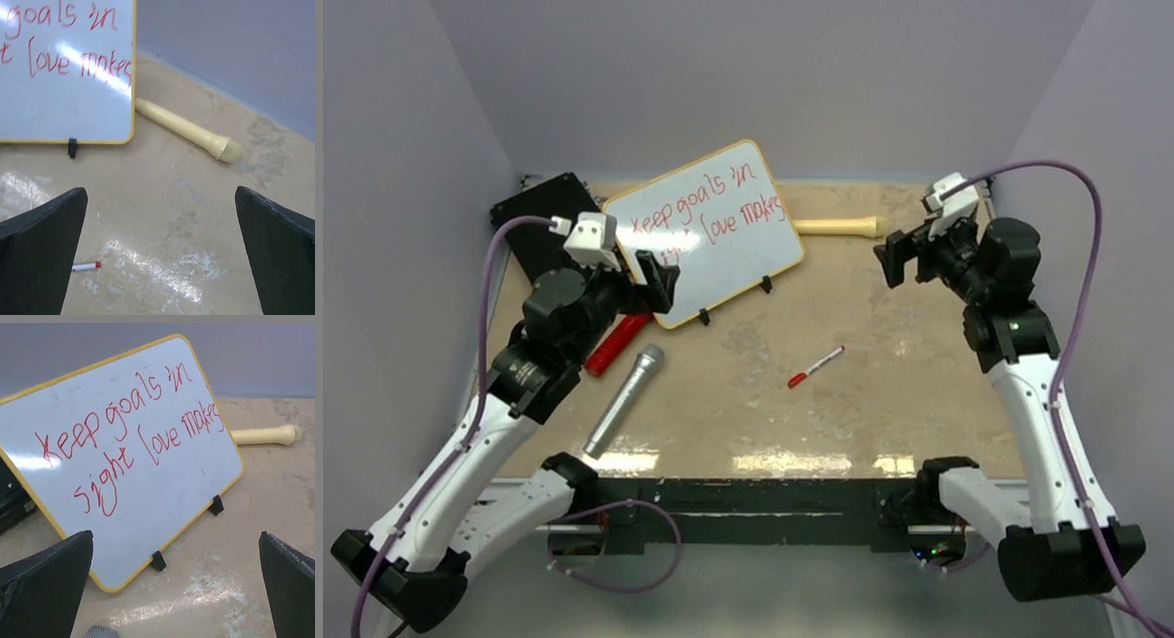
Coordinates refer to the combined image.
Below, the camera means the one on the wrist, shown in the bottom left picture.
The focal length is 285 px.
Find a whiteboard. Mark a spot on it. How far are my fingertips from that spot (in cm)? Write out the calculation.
Where the fingertips would meet: pixel (175, 537), depth ≈ 14.8 cm
Whiteboard: pixel (165, 488), depth ≈ 44.7 cm
Forward = object depth − fingertip depth = 44.7 − 14.8 = 29.9 cm
Right of the fingertips ≈ -3.3 cm
Down from the fingertips ≈ -2.8 cm
Distance = √(forward² + right² + down²) = √(29.9² + (-3.3)² + (-2.8)²) = 30.2 cm
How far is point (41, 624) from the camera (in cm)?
9.7
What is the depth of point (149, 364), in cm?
43.9
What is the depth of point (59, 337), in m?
0.508
